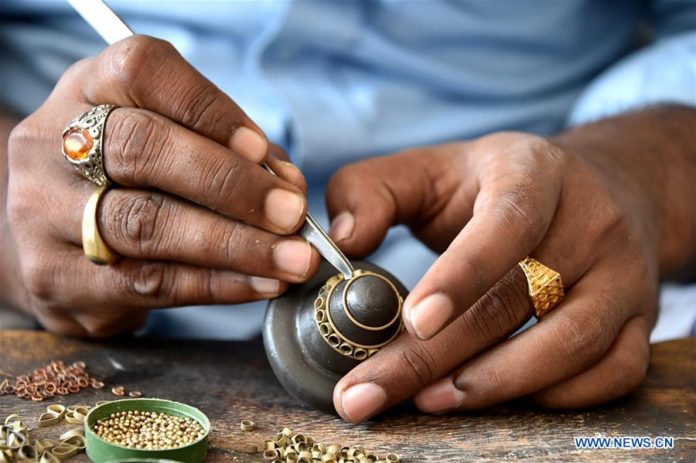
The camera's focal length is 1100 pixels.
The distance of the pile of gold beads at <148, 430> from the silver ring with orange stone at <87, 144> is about 3.5 inches.
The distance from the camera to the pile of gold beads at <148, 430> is 11.7 inches.
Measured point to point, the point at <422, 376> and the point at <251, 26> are 6.9 inches apart.
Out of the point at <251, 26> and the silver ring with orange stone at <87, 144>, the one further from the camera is the point at <251, 26>.
